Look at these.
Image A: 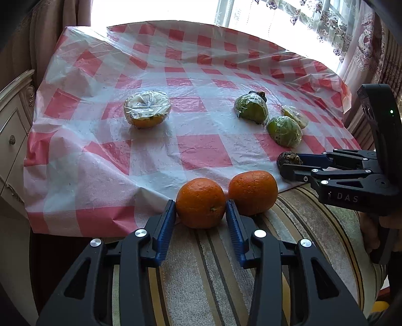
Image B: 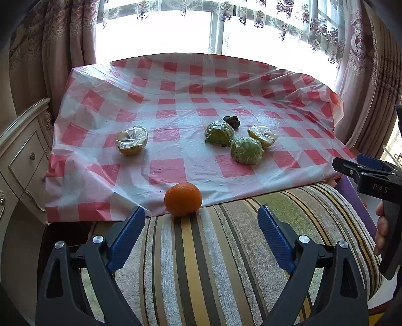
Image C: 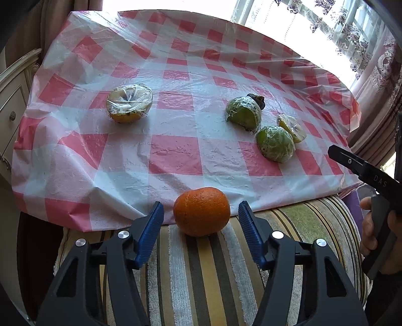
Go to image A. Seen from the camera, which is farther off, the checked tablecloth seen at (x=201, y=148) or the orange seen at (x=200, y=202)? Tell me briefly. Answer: My answer is the checked tablecloth.
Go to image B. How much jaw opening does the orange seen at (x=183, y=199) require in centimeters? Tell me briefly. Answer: Around 4.4 centimeters, I'd say.
